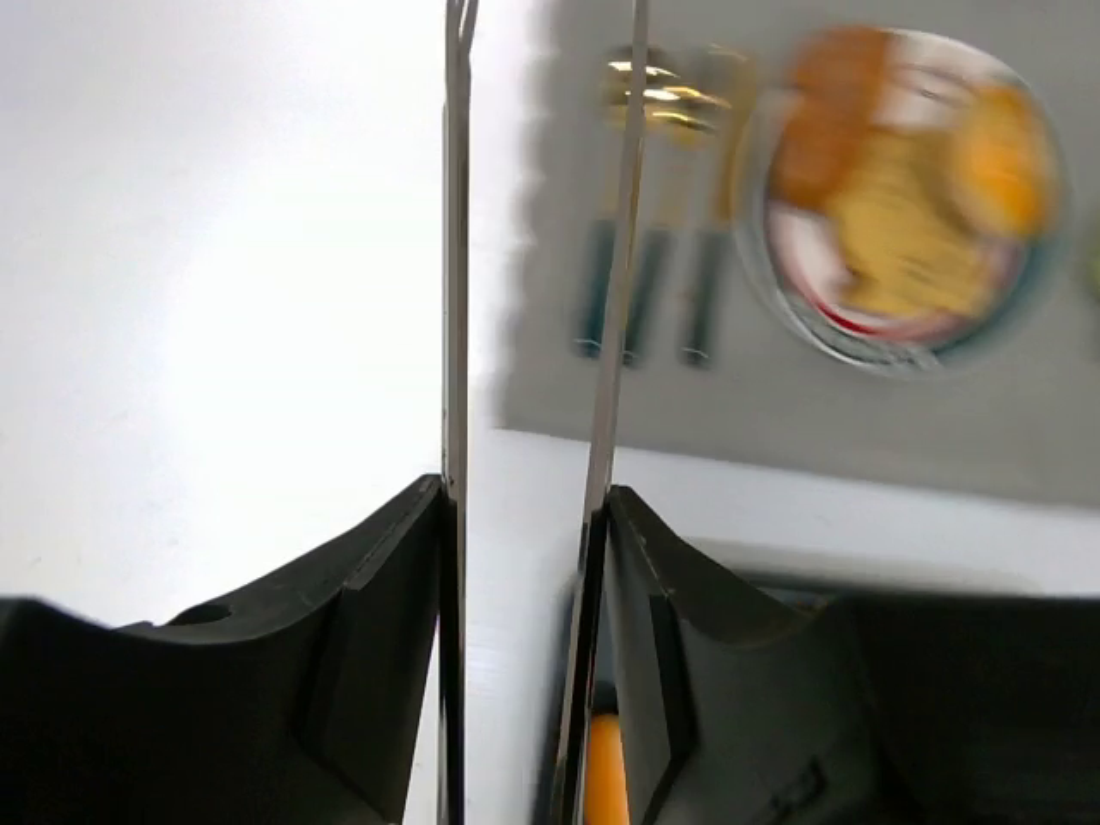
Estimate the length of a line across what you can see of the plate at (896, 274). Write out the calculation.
Real span ≈ 20.2 cm
Edge pixels: (880, 371), (925, 34)
Apparent span = √((925 − 880)² + (371 − 34)²) = 340 px
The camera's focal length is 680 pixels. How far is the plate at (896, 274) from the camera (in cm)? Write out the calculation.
Depth = focal length × real span / apparent span = 680 × 20.2 / 340 = 40.4 cm
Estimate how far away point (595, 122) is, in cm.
39.5
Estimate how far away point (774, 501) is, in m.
0.43
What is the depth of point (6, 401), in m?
0.39
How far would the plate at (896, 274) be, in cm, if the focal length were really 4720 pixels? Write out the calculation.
Depth = focal length × real span / apparent span = 4720 × 20.2 / 340 = 280.4 cm
